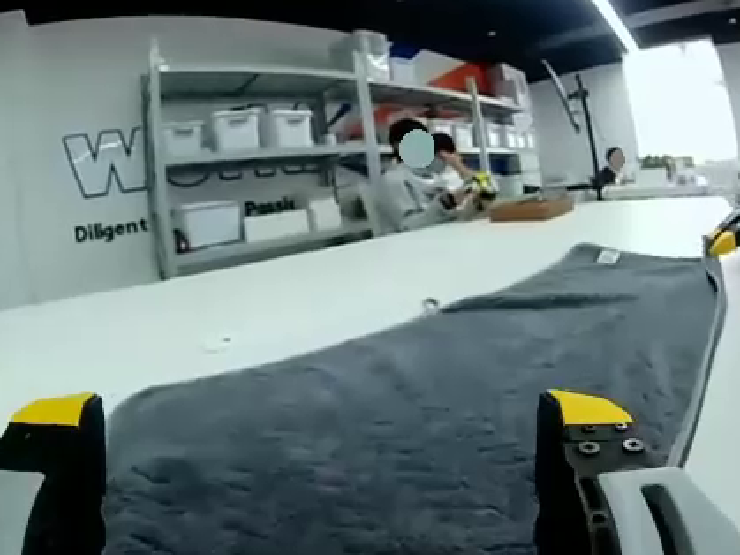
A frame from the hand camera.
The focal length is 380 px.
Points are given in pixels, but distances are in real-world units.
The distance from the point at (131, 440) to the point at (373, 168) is 100.3 inches.
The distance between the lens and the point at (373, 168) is 101.7 inches.
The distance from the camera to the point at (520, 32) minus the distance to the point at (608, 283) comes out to 125.9 inches.
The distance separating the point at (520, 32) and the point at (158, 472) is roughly 198.4 inches.
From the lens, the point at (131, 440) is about 8.0 inches away.
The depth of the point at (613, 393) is 8.5 inches.
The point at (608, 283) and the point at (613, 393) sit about 10.7 inches from each other.
